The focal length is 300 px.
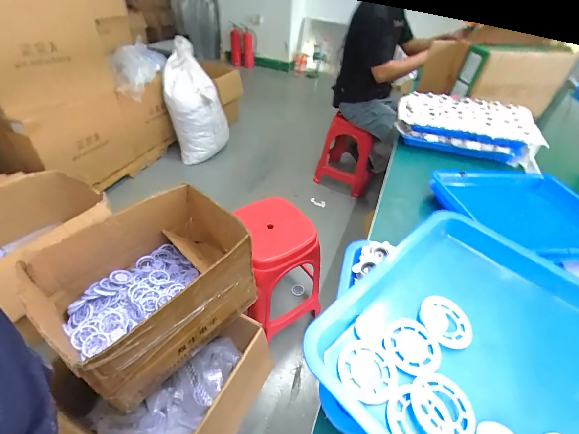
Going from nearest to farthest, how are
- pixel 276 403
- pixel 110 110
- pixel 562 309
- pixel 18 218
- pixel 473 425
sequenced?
pixel 473 425 → pixel 562 309 → pixel 276 403 → pixel 18 218 → pixel 110 110

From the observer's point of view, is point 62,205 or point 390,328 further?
point 62,205

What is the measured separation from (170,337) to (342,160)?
5.282 feet

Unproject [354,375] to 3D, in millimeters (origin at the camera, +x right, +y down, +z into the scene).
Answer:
(66, 161, 301)

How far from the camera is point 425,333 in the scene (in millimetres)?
332

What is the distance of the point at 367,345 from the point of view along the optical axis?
0.322 meters

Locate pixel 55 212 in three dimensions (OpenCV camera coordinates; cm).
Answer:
(-96.9, -1.7, 122.7)

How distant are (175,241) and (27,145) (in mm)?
999

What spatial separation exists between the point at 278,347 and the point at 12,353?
954 millimetres

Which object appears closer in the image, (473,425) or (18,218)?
(473,425)

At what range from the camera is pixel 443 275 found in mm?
405

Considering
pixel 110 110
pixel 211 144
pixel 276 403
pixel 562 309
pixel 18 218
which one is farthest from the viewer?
pixel 211 144

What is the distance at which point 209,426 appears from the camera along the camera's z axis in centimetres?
66.3

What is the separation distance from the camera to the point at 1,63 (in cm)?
125.7

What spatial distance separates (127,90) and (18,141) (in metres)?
0.580

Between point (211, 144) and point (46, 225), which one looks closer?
point (46, 225)

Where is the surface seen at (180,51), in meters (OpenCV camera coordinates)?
(-0.636, -0.967, 1.730)

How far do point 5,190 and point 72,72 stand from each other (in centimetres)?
60.1

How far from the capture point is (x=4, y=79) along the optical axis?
128.4 centimetres

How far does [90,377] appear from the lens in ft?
1.684

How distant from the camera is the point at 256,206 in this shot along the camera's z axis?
41.92 inches

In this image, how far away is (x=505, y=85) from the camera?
40.43 inches

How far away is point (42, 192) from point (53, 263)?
2.438 ft
